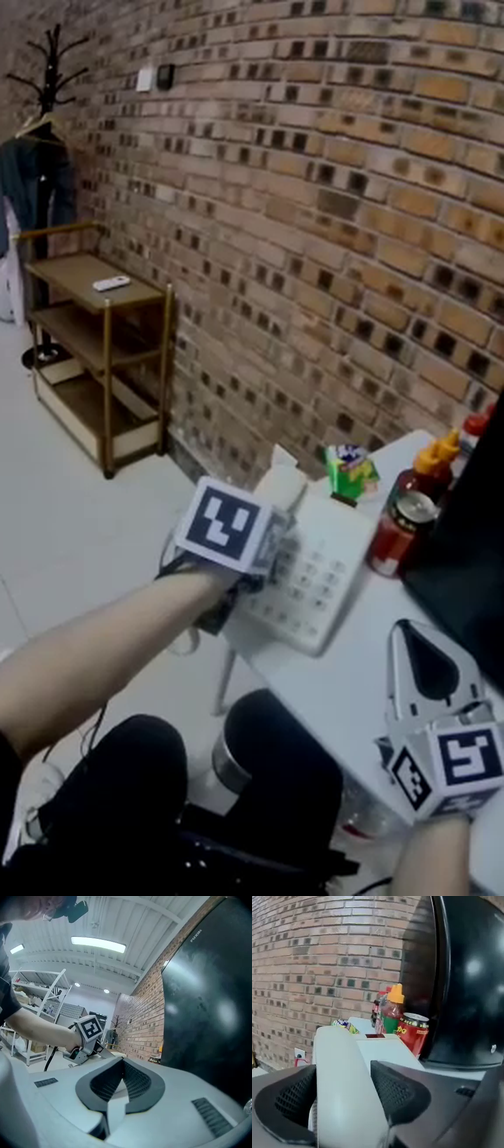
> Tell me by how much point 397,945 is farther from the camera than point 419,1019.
11.1 in
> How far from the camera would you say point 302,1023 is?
21.9 in
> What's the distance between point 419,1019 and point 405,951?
15.2 in
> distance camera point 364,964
20.0 in
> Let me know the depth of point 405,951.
17.2 in
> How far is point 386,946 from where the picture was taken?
19.4 in
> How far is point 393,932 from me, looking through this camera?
18.6 in
